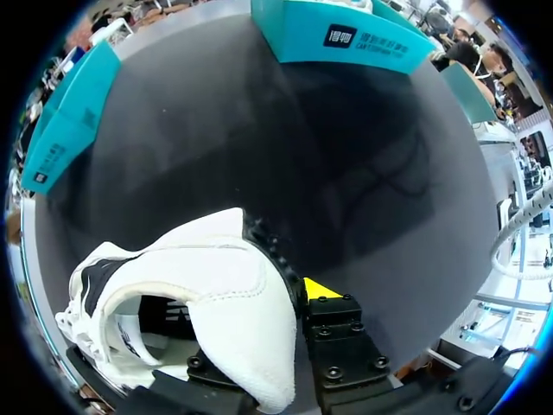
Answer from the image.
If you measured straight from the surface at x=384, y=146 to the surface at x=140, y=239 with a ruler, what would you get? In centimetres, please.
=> Looks like 40.0 centimetres.
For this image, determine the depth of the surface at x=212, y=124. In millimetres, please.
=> I'd say 222 millimetres.
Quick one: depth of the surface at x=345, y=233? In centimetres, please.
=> About 22.9 centimetres from the camera.
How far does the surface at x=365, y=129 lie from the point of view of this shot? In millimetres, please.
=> 252 millimetres, roughly.
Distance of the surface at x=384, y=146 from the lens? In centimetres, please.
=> Somewhere near 25.4 centimetres.
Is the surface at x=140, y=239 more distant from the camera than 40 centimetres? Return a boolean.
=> false
